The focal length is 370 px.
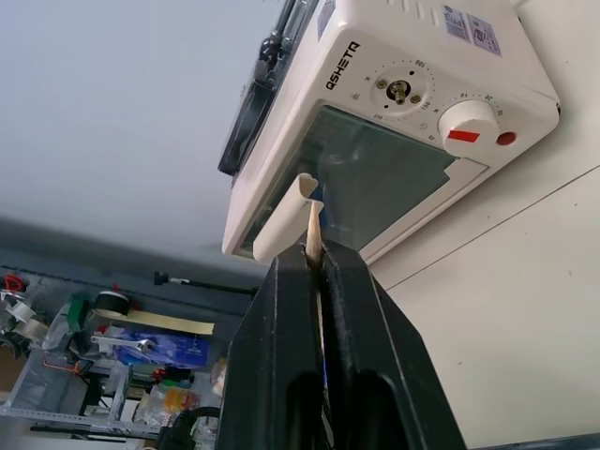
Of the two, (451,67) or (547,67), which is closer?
(451,67)

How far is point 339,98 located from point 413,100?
48mm

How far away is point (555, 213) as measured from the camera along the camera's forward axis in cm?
27.3

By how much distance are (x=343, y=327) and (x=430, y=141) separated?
0.776 ft

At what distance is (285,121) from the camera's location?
0.933 feet

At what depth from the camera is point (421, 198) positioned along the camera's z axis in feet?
1.116

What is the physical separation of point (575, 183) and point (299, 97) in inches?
8.10

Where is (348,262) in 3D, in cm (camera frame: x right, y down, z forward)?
(1.1, 0.8, 7.9)

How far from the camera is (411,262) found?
17.19 inches

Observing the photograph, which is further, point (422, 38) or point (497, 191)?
point (497, 191)

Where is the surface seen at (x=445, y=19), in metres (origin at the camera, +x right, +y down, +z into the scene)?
(0.099, -0.135, 0.245)

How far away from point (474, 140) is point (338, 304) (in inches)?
8.97

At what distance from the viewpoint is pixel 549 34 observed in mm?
306

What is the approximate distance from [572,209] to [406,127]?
0.432 ft

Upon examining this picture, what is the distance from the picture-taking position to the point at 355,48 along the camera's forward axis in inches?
8.65

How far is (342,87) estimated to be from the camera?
0.242m

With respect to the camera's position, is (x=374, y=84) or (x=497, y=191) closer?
(x=374, y=84)

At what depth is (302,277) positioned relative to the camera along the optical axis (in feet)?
0.246

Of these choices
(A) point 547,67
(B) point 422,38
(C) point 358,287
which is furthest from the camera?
(A) point 547,67

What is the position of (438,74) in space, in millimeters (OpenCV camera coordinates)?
(87, -91, 227)

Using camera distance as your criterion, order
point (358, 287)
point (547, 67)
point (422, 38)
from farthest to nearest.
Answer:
point (547, 67) → point (422, 38) → point (358, 287)

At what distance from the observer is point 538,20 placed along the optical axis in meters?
0.318

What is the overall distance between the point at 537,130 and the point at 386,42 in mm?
128
